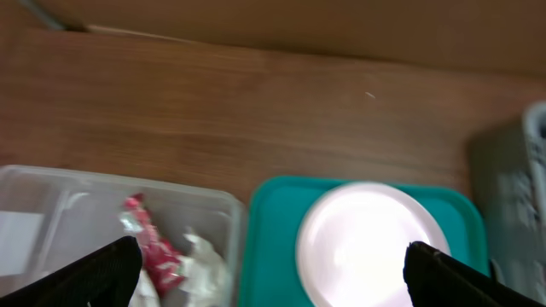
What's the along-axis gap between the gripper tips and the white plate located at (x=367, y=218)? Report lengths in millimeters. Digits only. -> 229
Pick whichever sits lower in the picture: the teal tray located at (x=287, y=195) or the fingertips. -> the fingertips
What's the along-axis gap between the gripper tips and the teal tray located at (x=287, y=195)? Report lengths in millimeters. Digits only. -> 266
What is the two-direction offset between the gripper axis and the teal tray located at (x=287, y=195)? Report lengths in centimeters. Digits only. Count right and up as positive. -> [1.9, -15.9]
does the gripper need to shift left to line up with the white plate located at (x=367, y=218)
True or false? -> false
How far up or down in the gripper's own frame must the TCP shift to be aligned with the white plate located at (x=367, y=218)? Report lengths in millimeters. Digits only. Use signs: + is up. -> -172
